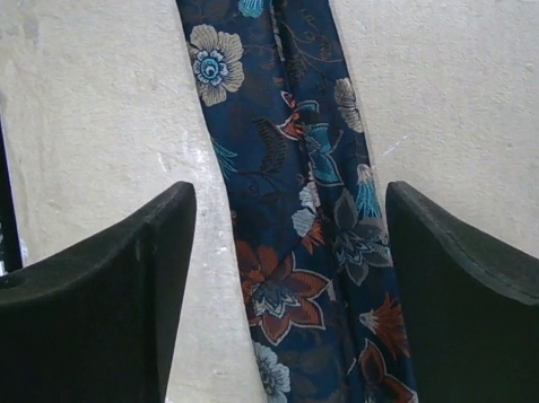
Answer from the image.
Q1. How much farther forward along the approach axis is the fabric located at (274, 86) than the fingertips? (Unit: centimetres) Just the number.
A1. 3.2

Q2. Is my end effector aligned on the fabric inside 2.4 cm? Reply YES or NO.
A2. YES

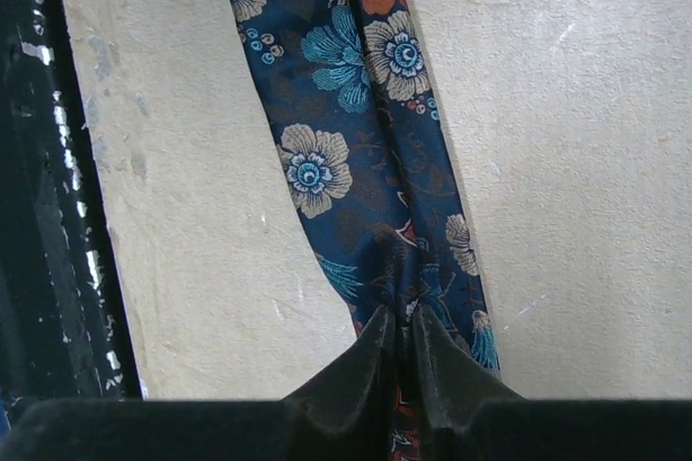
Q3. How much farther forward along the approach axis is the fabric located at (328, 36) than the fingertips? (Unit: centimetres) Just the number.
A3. 5.0

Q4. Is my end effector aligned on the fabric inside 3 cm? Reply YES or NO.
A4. NO

